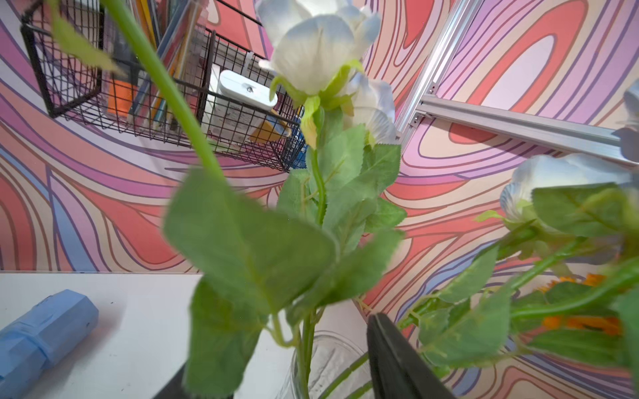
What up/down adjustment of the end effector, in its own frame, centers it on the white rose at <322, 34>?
up 10.8 cm
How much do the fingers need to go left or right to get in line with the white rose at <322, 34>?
right 0.6 cm
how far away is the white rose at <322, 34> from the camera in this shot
11.6 cm
